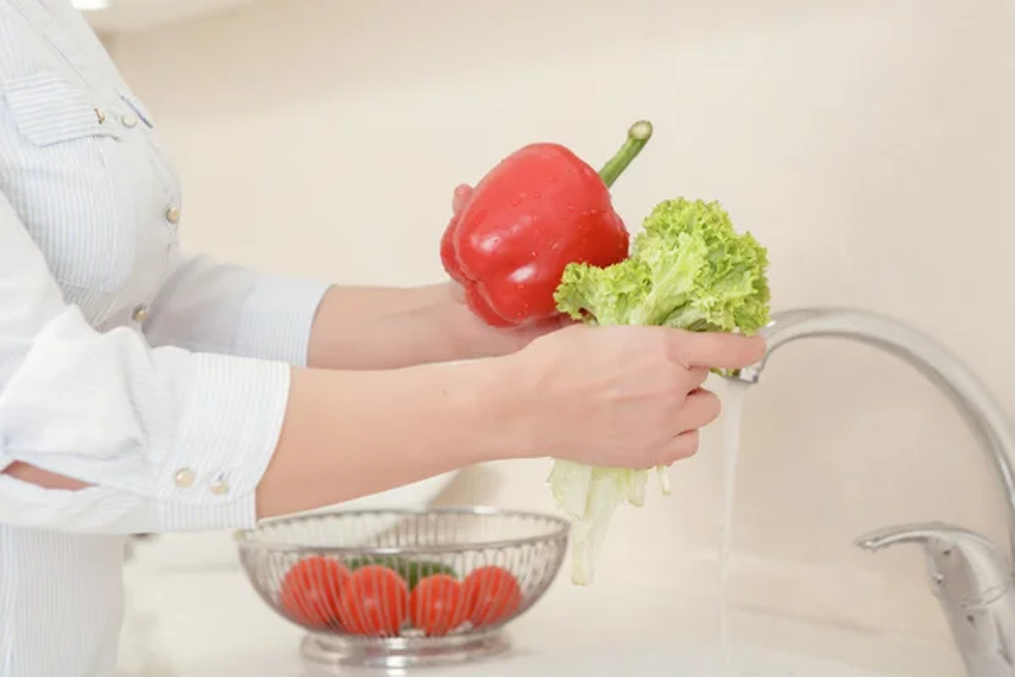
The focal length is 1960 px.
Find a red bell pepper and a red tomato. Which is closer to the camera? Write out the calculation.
Red bell pepper: pixel (535, 229), depth ≈ 116.8 cm
Red tomato: pixel (374, 601), depth ≈ 146.6 cm
Depths: 116.8 < 146.6
Answer: red bell pepper
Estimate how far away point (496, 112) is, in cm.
181.4
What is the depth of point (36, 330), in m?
1.027
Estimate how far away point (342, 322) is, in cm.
146.1
